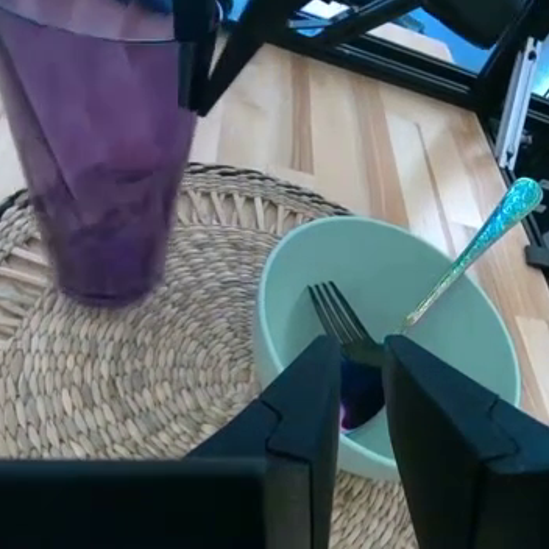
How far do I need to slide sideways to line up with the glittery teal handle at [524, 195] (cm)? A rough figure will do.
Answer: I'd say 12 cm right.
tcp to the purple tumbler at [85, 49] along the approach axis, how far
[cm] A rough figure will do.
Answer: 9 cm from the fingertips.
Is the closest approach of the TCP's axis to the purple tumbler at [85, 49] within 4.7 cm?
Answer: no
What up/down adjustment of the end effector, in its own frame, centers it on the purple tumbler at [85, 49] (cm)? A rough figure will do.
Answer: You'd move 7 cm up.
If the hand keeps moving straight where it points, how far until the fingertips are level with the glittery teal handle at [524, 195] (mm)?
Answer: 221 mm ahead.
